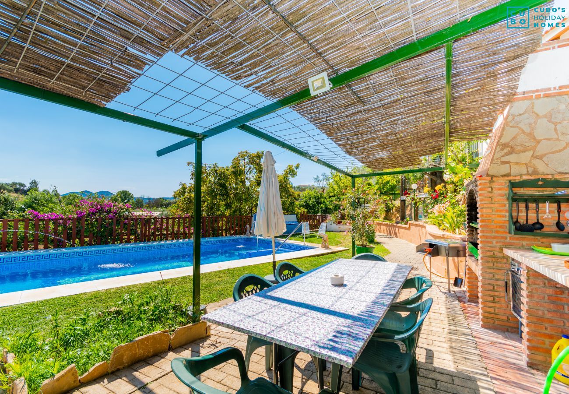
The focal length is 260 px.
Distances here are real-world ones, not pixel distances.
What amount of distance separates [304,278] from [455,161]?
901 cm

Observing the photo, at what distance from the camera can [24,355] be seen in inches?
86.9

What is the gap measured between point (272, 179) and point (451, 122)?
10.6 ft

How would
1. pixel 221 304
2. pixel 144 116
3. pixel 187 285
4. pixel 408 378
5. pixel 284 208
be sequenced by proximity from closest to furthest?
1. pixel 408 378
2. pixel 144 116
3. pixel 221 304
4. pixel 187 285
5. pixel 284 208

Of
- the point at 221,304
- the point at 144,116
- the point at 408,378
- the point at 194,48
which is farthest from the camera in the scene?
the point at 221,304

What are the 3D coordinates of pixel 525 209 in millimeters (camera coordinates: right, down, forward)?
(3046, 157, 3252)

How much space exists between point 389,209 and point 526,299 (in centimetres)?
1930

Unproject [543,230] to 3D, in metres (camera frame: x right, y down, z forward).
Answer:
(3.20, 0.42, 3.19)

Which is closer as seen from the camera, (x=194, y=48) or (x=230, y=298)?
(x=194, y=48)

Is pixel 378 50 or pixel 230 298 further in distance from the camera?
pixel 230 298

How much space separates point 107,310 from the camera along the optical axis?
3.09m

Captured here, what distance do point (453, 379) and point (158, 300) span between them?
327 centimetres

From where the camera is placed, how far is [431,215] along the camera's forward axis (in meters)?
8.71

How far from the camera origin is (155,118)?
3.10m

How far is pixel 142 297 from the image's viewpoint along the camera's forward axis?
3408 millimetres

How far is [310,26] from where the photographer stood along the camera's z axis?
2.05 metres

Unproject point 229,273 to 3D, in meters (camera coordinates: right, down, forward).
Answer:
(-1.26, 1.77, 5.93)

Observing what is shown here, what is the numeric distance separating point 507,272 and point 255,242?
32.3 feet

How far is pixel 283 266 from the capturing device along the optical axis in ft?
11.3

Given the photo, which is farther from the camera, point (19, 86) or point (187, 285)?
point (187, 285)

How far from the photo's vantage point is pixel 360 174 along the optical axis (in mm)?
7676

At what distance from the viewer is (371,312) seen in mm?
1929

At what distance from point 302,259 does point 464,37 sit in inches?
244
